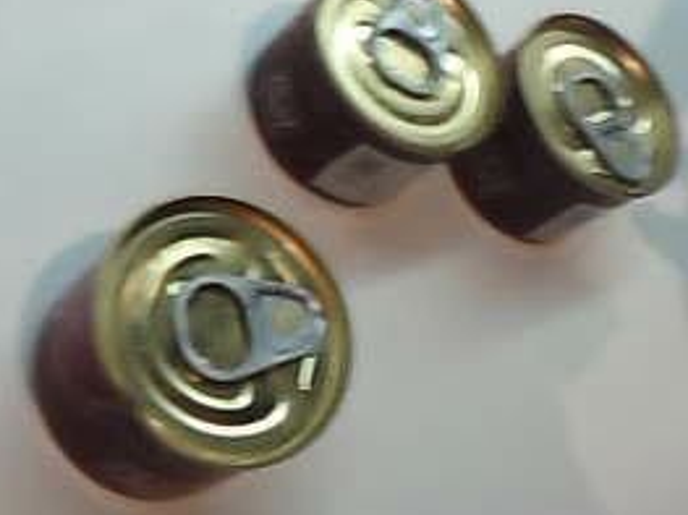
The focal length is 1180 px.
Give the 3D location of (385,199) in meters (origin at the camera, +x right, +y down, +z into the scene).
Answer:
(0.011, -0.015, 0.302)

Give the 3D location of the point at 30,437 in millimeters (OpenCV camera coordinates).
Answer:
(-62, 35, 238)

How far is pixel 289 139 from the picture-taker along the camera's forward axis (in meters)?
0.285

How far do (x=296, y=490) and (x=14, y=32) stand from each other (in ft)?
0.397

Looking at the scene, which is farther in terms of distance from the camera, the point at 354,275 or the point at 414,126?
the point at 354,275

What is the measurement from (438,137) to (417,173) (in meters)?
0.013

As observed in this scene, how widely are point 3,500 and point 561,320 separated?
0.160 meters

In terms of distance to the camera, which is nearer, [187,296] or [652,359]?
[187,296]

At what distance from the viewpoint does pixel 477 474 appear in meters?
0.294

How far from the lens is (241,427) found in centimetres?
22.2

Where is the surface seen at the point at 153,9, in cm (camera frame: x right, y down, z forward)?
(-4.7, -6.2, 29.0)

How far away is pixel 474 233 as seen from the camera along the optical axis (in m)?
0.322

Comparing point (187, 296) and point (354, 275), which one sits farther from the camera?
point (354, 275)

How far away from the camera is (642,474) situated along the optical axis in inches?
12.68

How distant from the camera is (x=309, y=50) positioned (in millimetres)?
268

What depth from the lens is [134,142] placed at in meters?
0.274

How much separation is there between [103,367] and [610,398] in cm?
16.3

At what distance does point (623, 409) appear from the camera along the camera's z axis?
32.8cm

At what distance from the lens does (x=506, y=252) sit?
32.5cm

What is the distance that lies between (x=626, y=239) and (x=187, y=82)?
14.4 centimetres

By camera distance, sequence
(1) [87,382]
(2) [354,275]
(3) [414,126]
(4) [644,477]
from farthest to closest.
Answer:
(4) [644,477]
(2) [354,275]
(3) [414,126]
(1) [87,382]

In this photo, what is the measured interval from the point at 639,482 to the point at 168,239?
0.159 m

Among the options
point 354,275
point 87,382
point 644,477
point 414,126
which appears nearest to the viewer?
point 87,382
